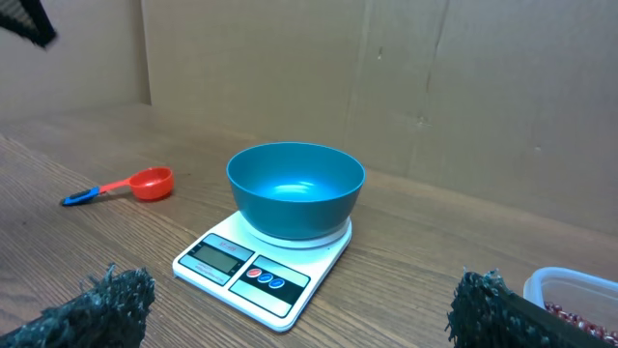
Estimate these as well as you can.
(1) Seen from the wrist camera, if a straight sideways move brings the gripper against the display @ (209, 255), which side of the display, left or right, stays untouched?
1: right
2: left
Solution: 2
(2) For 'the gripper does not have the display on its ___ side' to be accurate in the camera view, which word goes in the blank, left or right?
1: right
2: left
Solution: 1
